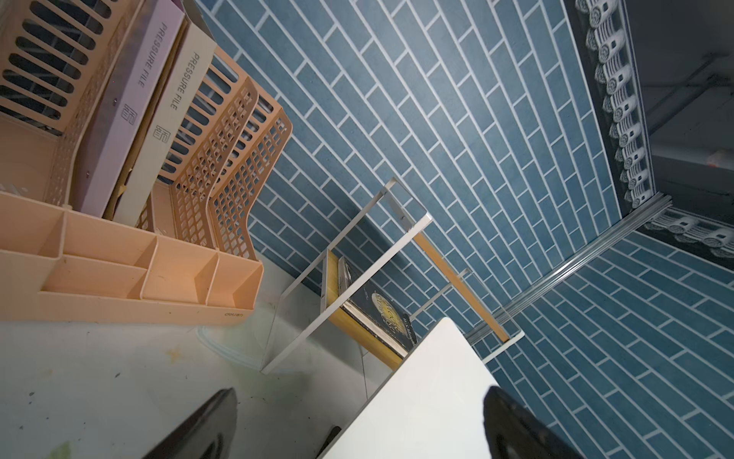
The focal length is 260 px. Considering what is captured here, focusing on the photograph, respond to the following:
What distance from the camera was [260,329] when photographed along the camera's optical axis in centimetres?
47.5

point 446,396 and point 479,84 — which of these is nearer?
point 446,396

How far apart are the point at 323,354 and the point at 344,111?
498 millimetres

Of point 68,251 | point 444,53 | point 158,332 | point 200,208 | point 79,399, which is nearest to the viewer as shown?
point 79,399

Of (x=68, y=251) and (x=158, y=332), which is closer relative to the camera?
(x=68, y=251)

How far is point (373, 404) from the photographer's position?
22.4cm

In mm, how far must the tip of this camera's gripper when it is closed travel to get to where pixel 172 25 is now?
299

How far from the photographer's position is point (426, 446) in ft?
0.758

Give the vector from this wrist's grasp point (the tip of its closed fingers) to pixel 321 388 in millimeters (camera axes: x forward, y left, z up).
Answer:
(402, 75, -214)

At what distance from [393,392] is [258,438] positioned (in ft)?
0.778

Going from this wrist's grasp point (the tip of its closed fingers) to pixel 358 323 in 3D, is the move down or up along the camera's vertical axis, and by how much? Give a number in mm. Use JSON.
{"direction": "down", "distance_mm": 69}

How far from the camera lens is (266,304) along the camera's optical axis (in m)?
0.534

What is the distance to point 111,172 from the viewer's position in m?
0.260

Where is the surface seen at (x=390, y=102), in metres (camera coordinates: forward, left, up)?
(0.555, -0.065, 0.282)

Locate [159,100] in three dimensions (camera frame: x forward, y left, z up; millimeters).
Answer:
(248, 193, 128)

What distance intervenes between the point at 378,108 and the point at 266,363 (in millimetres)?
519

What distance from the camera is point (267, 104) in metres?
0.514

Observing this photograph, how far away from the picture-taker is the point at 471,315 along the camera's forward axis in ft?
3.113

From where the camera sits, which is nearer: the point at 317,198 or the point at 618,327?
the point at 317,198

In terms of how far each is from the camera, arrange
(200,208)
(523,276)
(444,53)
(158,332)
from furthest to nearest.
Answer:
(523,276)
(444,53)
(200,208)
(158,332)

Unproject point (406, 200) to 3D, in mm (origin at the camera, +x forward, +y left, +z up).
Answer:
(679, -121, 100)

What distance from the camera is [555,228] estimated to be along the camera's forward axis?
81.8 centimetres

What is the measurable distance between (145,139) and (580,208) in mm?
1047

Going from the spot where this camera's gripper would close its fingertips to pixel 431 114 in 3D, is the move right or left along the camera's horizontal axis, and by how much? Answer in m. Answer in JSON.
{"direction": "right", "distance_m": 0.160}

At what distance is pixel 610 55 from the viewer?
56.8 cm

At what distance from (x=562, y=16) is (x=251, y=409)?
2.876 ft

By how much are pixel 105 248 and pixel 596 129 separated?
1.017 metres
